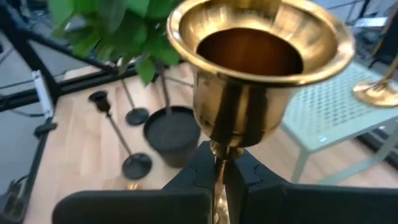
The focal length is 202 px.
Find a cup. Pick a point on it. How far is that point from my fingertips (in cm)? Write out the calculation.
Where the fingertips would meet: pixel (217, 147), depth ≈ 10.9 cm
Cup: pixel (258, 55), depth ≈ 8.4 cm
Forward = object depth − fingertip depth = 8.4 − 10.9 = -2.5 cm
Right of the fingertips ≈ 1.5 cm
Down from the fingertips ≈ -4.2 cm
Total distance = √(forward² + right² + down²) = √((-2.5)² + 1.5² + (-4.2)²) = 5.1 cm
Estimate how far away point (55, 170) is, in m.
0.482
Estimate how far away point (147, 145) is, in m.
0.509
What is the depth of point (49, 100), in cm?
64.2
